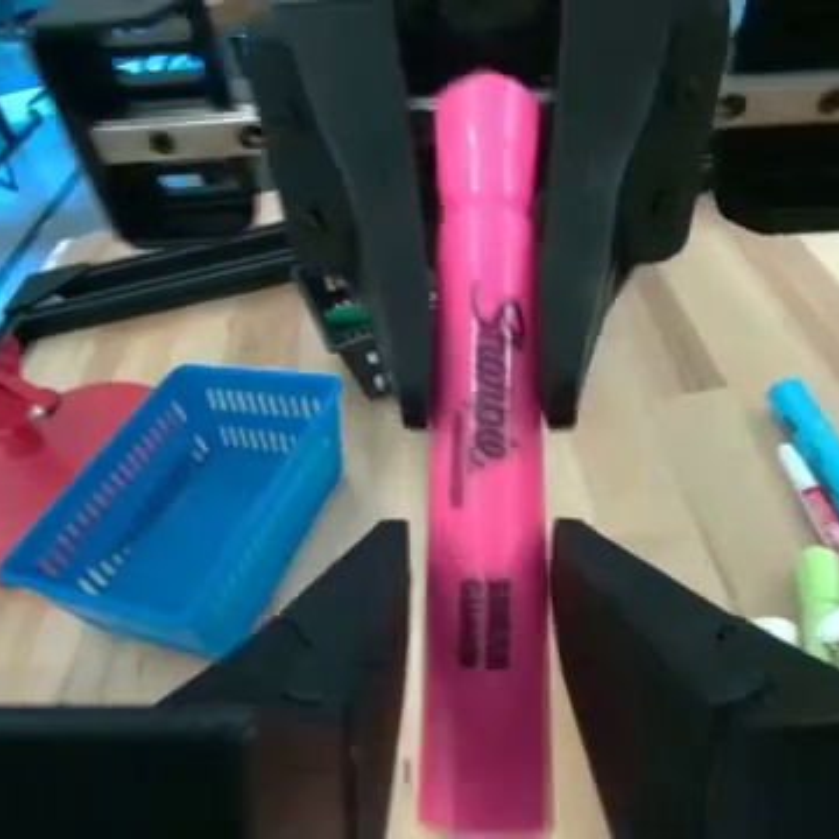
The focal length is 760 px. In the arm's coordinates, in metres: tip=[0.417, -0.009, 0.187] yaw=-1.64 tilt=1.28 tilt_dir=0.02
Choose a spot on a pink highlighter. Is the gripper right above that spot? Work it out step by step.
Pink highlighter: pixel (485, 732)
Going straight down, the gripper lands at: (485, 558)
Gap right in the image ≈ -0.002 m
Gap up in the image ≈ -0.022 m
Image right, in the arm's axes = (cos(yaw), sin(yaw)) = (cos(-1.64), sin(-1.64)) = (-0.069, -0.998)
Image up, in the arm's axes = (-sin(yaw), cos(yaw)) = (0.998, -0.069)
Move = gap right · image right + gap up · image up = -0.002 · (-0.069, -0.998) + (-0.022) · (0.998, -0.069) = (-0.022, 0.004) m
New position = tip + move = (0.417, -0.009) + (-0.022, 0.004) = (0.395, -0.005) m
Distance to move = √((-0.022)² + 0.004²) = 0.022 m
Lined up (within 0.02 m)? 0.022 ≥ 0.02, so no
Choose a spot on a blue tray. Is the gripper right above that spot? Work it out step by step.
Blue tray: pixel (159, 548)
Going straight down, the gripper lands at: (485, 558)
Gap right in the image ≈ -0.197 m
Gap up in the image ≈ 0.202 m
Image right, in the arm's axes = (cos(yaw), sin(yaw)) = (cos(-1.64), sin(-1.64)) = (-0.069, -0.998)
Image up, in the arm's axes = (-sin(yaw), cos(yaw)) = (0.998, -0.069)
Move = gap right · image right + gap up · image up = -0.197 · (-0.069, -0.998) + 0.202 · (0.998, -0.069) = (0.215, 0.183) m
New position = tip + move = (0.417, -0.009) + (0.215, 0.183) = (0.632, 0.174) m
Distance to move = √(0.215² + 0.183²) = 0.282 m
Lined up (within 0.02 m)? 0.282 ≥ 0.02, so no
